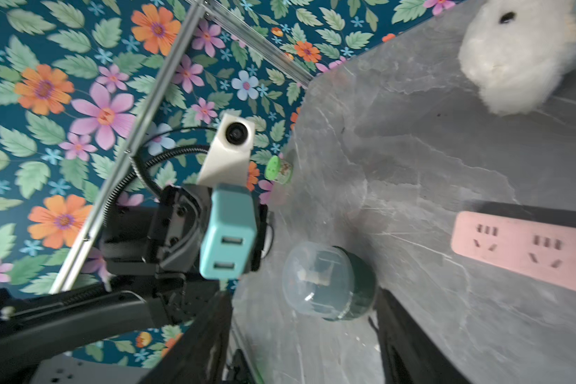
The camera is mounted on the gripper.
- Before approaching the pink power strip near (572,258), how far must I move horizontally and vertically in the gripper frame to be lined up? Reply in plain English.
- The sideways and vertical offset from the gripper's axis to the pink power strip near (572,258) is 20.9 cm to the right and 4.9 cm down.
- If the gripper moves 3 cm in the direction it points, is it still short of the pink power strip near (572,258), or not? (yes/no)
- Yes
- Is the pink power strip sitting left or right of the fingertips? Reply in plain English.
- To bring the tool in line with the pink power strip, nudge it right.
